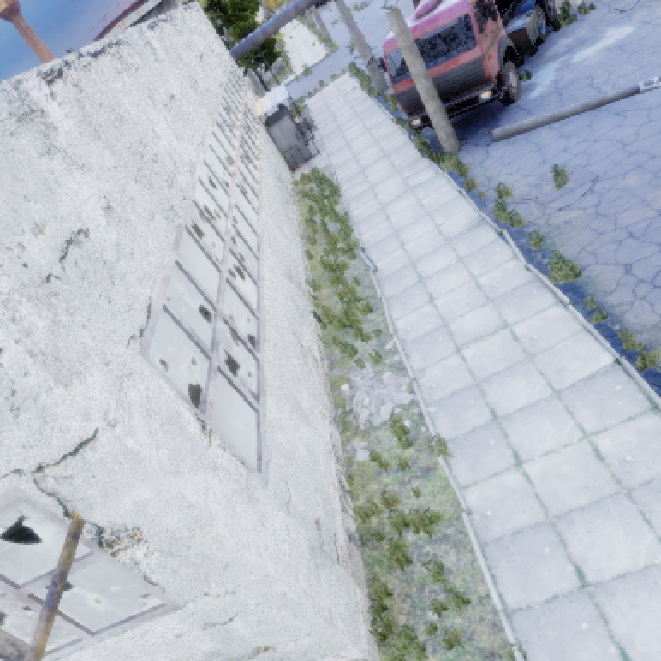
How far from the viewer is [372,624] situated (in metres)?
7.36

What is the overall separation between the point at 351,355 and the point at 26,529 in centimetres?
1034

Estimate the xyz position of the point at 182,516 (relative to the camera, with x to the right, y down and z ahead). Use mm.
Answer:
(-1481, 1837, 5263)

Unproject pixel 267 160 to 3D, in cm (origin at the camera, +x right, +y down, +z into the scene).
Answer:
(-244, -642, 2060)

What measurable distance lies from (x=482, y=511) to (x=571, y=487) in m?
1.26

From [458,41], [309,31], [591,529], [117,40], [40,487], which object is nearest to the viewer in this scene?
[40,487]

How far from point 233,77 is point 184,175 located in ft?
53.8

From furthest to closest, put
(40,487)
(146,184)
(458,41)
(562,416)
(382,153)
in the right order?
(382,153)
(458,41)
(562,416)
(146,184)
(40,487)

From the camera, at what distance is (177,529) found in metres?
5.36

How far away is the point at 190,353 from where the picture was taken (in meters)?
17.0

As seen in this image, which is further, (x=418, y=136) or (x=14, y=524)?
(x=418, y=136)

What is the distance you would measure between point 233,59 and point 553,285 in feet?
73.7

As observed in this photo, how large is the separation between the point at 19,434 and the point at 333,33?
5266cm

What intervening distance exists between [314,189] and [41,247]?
18276 millimetres

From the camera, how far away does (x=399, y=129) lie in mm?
22175

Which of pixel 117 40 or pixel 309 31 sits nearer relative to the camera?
pixel 117 40

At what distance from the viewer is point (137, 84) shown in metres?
10.3

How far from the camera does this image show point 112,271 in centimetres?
592

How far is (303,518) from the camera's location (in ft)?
24.4

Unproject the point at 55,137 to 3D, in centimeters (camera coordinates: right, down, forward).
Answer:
(-328, -229, 622)

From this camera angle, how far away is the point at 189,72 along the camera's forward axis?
1528 centimetres

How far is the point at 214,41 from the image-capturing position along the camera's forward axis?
2364 cm

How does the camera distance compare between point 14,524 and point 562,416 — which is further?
point 14,524
